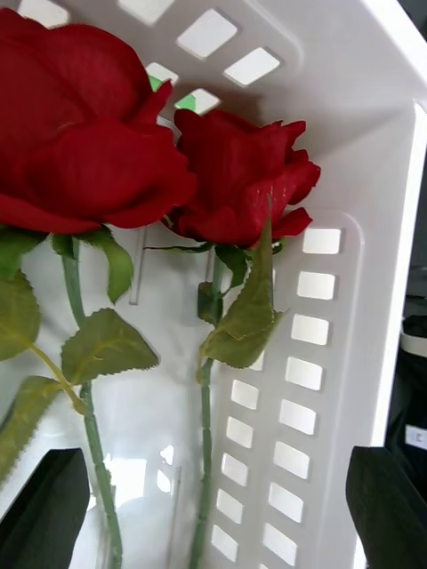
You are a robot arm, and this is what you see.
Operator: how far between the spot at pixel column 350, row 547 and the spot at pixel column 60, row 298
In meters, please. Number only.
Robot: 0.189
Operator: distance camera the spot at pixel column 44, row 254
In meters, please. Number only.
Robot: 0.168
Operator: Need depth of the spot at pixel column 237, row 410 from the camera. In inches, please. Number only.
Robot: 8.9
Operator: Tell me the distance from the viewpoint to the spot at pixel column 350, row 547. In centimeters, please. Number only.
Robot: 16.9
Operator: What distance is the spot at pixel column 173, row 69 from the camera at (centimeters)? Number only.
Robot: 15.6
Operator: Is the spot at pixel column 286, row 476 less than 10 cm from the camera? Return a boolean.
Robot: false
